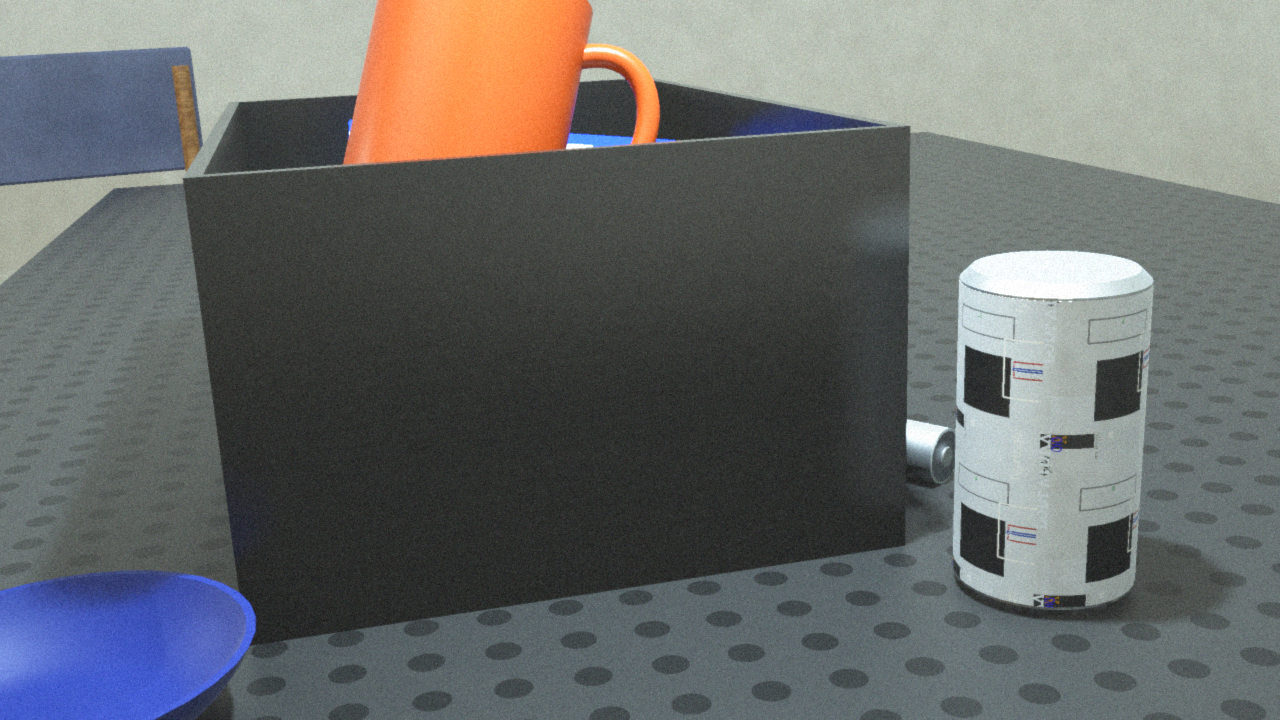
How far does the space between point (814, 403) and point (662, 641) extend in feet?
0.365

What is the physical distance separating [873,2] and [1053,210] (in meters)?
2.903

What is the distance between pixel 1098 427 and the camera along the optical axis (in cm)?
45.0

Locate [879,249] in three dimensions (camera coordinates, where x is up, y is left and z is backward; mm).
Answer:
(42, -91, -500)

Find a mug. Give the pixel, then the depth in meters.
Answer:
[481, 79], 0.508 meters

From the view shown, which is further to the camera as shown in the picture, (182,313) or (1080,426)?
(182,313)

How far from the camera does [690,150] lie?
47.2 cm

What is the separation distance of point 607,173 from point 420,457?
122mm

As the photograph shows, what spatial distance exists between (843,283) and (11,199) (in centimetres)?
310.9

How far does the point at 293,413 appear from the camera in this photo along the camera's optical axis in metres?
0.459

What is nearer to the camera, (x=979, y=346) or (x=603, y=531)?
(x=979, y=346)

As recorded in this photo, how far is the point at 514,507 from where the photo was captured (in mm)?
489

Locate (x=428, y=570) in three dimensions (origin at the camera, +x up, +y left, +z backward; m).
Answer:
(-0.078, 0.078, -0.486)

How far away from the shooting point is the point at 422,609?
490 millimetres

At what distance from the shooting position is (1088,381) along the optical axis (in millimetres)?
445

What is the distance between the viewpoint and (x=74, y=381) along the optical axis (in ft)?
2.737

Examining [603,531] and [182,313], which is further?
[182,313]

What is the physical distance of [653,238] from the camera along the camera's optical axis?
0.476m
